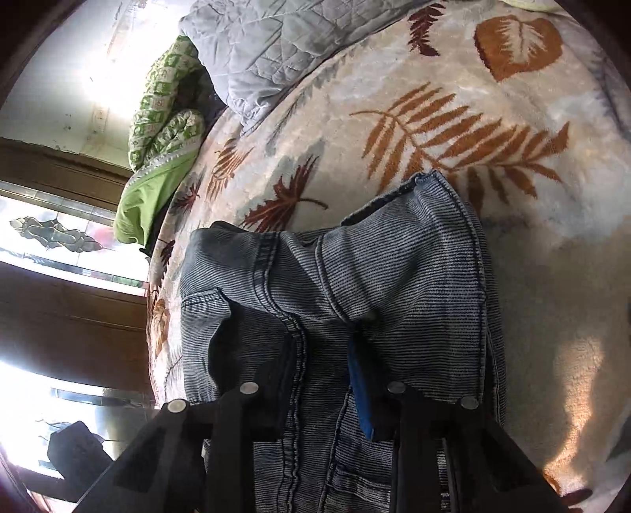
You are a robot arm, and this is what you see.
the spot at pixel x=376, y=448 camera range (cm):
9
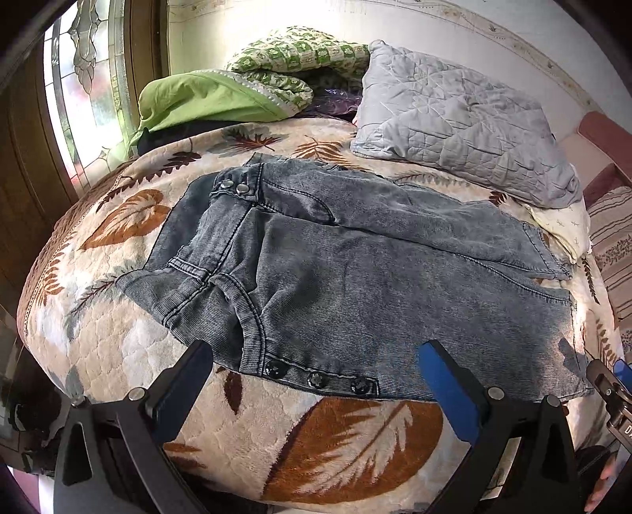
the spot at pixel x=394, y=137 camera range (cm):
43
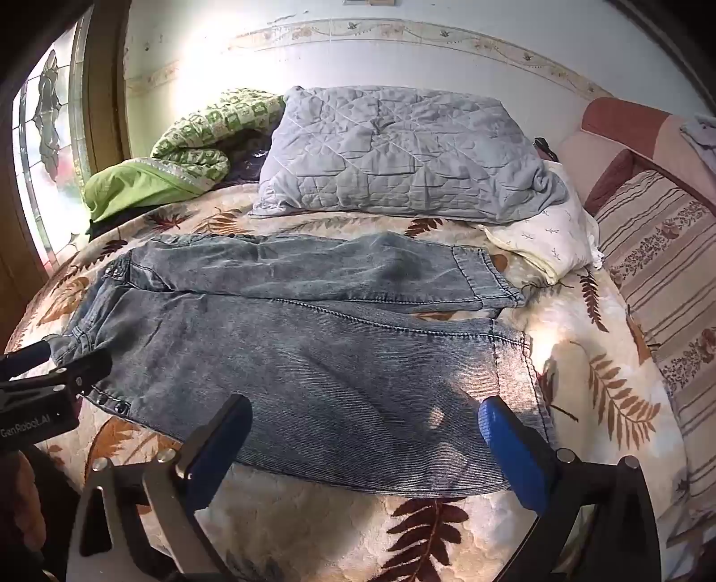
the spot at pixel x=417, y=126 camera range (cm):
47
